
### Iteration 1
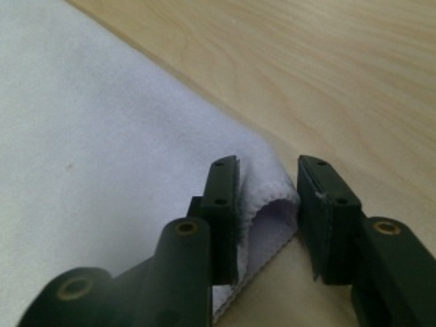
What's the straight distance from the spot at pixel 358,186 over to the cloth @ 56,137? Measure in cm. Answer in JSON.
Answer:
{"value_cm": 16}

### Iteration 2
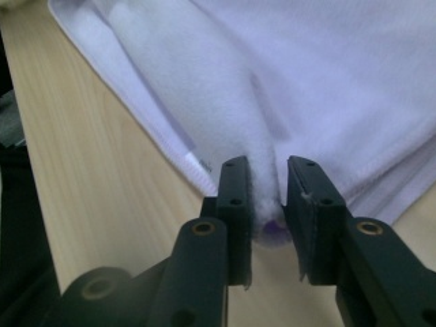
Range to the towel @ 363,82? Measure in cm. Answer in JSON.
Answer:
{"value_cm": 15}
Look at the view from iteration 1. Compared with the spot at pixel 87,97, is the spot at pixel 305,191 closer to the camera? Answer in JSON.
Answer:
{"value": true}
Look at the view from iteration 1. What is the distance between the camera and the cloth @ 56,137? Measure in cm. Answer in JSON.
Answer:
{"value_cm": 17}
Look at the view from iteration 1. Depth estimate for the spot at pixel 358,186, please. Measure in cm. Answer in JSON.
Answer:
{"value_cm": 11}
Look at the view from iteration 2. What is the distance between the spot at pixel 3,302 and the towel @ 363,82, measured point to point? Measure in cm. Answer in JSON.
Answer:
{"value_cm": 28}
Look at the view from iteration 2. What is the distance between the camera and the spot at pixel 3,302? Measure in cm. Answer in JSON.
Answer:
{"value_cm": 23}
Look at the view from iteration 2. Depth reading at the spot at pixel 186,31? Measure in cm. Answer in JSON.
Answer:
{"value_cm": 18}
